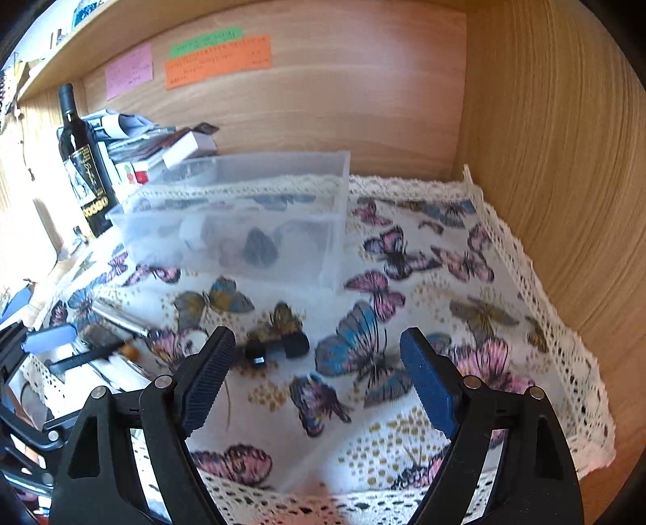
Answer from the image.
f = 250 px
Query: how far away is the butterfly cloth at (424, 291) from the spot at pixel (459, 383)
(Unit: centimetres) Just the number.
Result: 15.1
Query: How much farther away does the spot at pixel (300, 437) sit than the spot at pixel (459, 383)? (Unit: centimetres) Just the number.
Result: 5.7
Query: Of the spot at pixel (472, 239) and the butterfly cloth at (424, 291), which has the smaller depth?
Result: butterfly cloth at (424, 291)
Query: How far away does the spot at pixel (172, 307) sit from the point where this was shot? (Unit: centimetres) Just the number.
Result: 20.0
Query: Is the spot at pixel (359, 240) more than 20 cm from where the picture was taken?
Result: Yes
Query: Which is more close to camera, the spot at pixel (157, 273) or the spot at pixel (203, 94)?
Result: spot at pixel (157, 273)
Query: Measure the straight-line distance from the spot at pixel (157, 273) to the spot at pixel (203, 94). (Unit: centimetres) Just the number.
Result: 32.6
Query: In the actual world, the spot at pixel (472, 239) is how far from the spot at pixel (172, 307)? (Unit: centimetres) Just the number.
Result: 34.2
